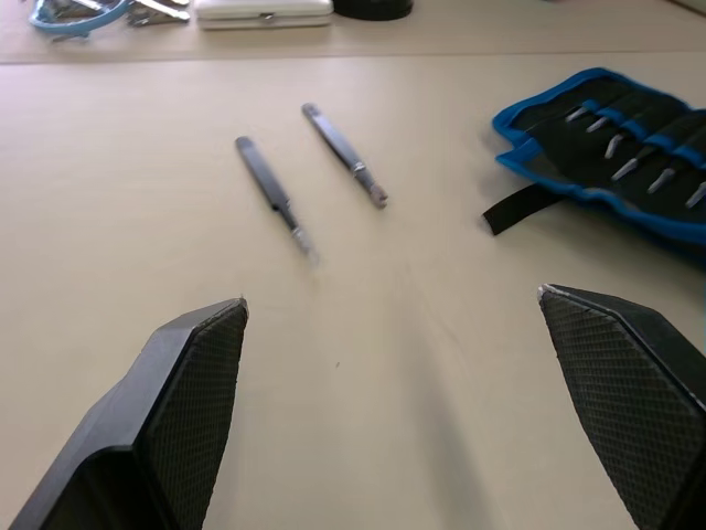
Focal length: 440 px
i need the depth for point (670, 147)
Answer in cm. Maybe 25.8 cm.
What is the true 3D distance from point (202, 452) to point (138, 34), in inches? roughly 16.5 in
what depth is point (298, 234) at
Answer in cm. 21.5 cm or so.
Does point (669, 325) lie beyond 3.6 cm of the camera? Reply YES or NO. YES
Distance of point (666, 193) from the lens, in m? Depth: 0.233 m.
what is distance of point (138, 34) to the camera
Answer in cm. 37.9 cm from the camera.
